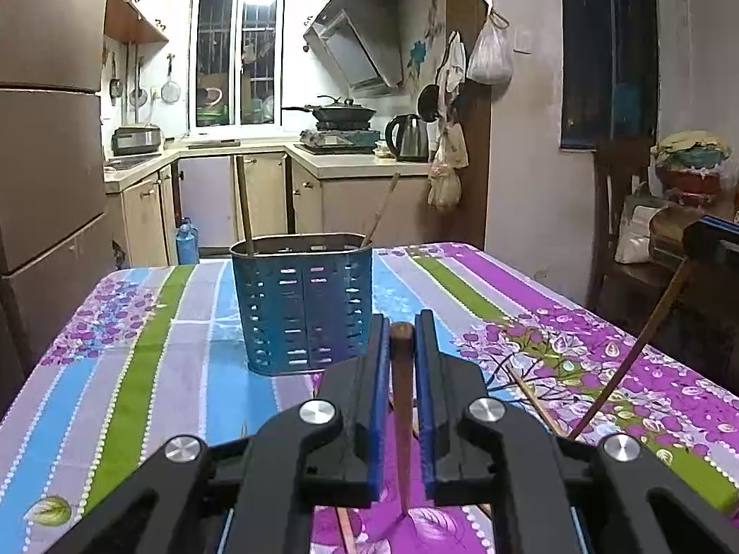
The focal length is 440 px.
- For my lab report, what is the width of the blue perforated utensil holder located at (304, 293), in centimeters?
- 14.3 cm
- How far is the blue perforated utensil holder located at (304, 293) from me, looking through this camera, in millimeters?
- 431 mm
